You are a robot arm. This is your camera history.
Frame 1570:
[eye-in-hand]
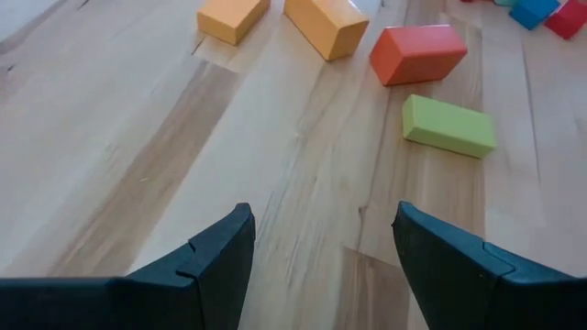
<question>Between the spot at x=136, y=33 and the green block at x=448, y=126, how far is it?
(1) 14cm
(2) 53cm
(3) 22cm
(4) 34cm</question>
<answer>(3) 22cm</answer>
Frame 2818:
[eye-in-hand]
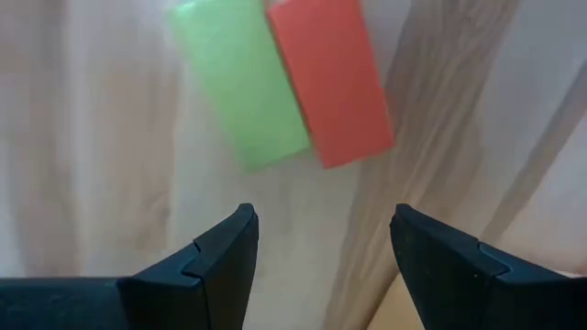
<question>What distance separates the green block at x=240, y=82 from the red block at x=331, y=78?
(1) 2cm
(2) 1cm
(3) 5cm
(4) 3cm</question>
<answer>(4) 3cm</answer>
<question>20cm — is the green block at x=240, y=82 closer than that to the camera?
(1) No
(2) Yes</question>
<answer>(2) Yes</answer>
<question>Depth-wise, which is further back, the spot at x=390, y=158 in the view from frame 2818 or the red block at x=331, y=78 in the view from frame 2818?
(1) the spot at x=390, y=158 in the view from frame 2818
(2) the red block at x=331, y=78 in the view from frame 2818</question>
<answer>(1) the spot at x=390, y=158 in the view from frame 2818</answer>
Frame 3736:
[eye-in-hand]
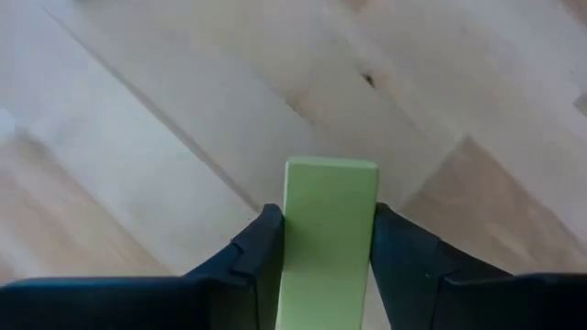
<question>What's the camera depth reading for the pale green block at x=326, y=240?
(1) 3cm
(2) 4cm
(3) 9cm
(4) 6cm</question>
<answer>(3) 9cm</answer>
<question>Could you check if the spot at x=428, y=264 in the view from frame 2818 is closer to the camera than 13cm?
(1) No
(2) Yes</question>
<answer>(2) Yes</answer>
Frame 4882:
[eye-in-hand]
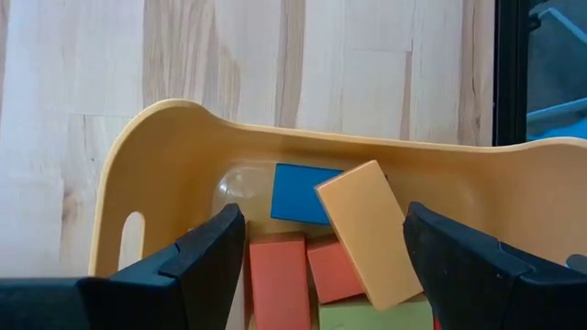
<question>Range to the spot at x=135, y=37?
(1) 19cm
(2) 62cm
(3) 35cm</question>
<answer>(1) 19cm</answer>
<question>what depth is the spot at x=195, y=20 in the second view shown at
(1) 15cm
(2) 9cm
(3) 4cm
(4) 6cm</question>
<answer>(2) 9cm</answer>
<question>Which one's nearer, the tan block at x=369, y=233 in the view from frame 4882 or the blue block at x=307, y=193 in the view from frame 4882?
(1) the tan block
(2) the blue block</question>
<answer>(1) the tan block</answer>
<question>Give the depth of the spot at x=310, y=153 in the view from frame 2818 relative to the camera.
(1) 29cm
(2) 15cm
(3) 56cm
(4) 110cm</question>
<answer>(2) 15cm</answer>
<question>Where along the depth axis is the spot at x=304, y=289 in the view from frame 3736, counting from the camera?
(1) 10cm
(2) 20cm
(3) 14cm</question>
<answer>(1) 10cm</answer>
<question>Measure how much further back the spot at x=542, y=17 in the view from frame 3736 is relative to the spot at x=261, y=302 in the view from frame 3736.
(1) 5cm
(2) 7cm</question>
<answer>(2) 7cm</answer>
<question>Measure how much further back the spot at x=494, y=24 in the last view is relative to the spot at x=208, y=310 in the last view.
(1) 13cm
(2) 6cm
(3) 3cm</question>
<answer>(1) 13cm</answer>
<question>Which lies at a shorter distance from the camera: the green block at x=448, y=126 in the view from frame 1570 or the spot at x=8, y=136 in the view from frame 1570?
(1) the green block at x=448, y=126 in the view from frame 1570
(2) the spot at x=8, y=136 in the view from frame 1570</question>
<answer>(2) the spot at x=8, y=136 in the view from frame 1570</answer>
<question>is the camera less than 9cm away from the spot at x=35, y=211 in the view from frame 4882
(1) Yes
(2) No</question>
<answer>(2) No</answer>
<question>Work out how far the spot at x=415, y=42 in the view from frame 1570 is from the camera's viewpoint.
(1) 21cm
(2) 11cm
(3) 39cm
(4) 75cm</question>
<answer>(1) 21cm</answer>
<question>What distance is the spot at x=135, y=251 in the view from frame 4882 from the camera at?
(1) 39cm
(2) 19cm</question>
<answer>(2) 19cm</answer>
